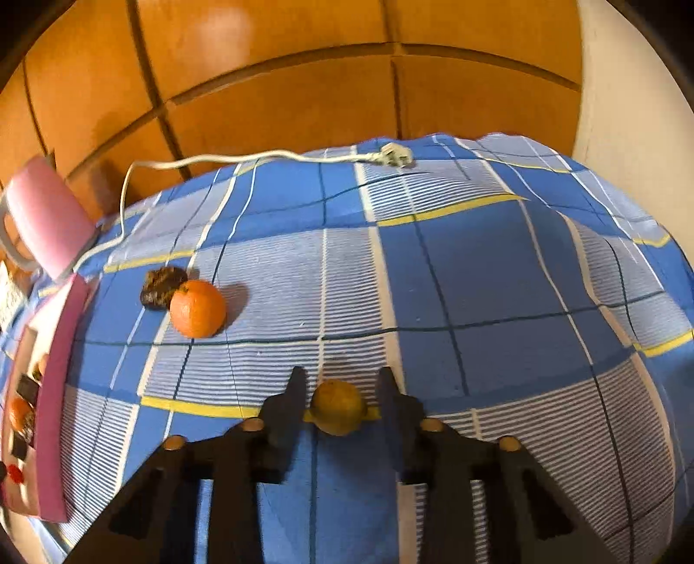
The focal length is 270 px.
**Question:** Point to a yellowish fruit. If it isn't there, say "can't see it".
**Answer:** 337,408

